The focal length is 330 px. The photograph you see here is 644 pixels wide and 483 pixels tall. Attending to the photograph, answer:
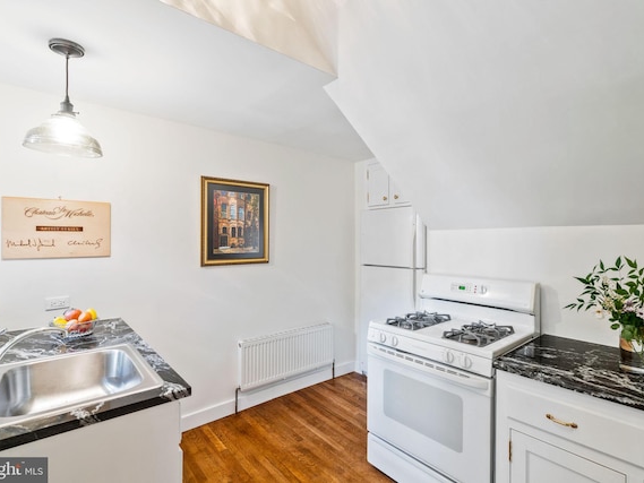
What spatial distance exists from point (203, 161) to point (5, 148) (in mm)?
1112

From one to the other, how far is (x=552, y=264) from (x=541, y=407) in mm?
944

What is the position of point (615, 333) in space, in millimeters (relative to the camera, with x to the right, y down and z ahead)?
(1600, 501, 1741)

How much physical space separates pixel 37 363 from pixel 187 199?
1386mm

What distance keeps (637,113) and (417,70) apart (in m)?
0.93

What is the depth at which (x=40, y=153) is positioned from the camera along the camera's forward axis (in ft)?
6.53

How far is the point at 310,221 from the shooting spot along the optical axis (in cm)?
326

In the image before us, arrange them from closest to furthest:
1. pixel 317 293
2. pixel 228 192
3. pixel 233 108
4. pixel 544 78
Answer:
pixel 544 78 < pixel 233 108 < pixel 228 192 < pixel 317 293

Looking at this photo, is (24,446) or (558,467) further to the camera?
(558,467)

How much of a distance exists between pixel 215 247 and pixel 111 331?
0.97 meters

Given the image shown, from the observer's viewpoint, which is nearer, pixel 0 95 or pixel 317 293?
pixel 0 95

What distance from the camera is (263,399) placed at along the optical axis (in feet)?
9.64

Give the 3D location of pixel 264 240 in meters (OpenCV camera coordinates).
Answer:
(-0.51, -0.01, 2.93)

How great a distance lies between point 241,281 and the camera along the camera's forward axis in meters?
2.82

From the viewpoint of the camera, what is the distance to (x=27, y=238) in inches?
76.9

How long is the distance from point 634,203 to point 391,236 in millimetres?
1765

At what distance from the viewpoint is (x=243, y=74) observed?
1758 mm

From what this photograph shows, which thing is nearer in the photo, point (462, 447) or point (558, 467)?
point (558, 467)

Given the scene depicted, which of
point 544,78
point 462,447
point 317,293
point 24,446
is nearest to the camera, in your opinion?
point 24,446

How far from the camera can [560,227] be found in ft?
6.40

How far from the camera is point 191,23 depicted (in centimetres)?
135

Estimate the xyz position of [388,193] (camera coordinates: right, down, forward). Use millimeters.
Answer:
(651, -459, 3162)

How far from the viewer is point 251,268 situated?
2.88 m
